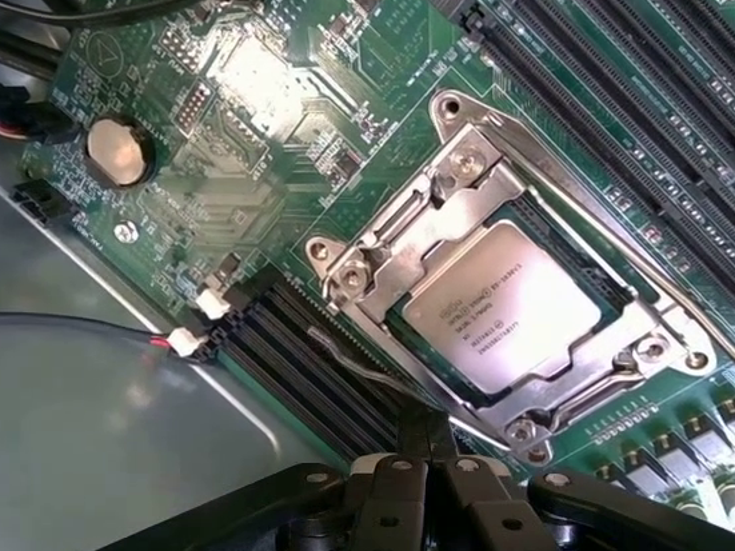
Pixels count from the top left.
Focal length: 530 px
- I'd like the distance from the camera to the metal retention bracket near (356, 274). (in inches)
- 6.1 inches.
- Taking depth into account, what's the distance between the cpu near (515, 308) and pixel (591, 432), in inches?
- 2.0 inches.
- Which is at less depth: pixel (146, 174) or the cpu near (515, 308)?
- The cpu near (515, 308).
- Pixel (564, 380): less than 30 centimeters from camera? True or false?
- True.
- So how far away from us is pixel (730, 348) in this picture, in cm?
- 13.3 centimeters.
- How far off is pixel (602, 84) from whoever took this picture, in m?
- 0.120 meters.
